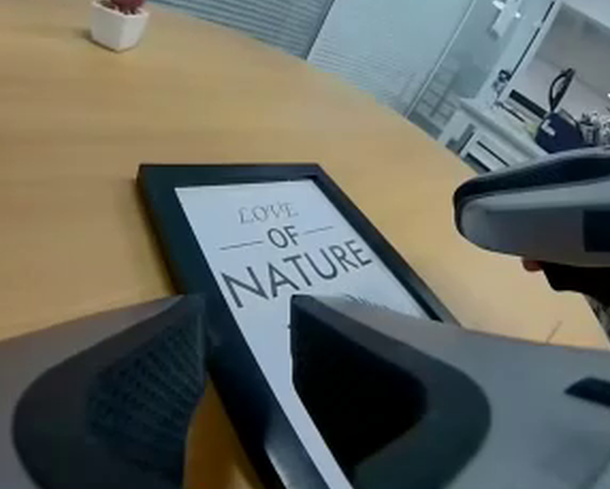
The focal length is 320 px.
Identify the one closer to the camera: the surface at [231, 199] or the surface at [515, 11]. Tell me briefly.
Should be the surface at [231, 199].

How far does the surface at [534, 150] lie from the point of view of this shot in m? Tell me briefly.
About 1.35 m.

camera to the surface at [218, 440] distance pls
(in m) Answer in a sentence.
The depth is 0.12 m.

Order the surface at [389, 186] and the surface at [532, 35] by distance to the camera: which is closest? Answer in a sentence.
I'd say the surface at [389, 186].

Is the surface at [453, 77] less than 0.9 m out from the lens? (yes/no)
no

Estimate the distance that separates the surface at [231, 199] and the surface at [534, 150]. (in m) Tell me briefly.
Looks like 1.66 m.

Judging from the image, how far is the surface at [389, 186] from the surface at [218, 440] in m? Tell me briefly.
Around 0.29 m, point to point.

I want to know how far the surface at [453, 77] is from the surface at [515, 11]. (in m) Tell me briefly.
About 0.86 m.

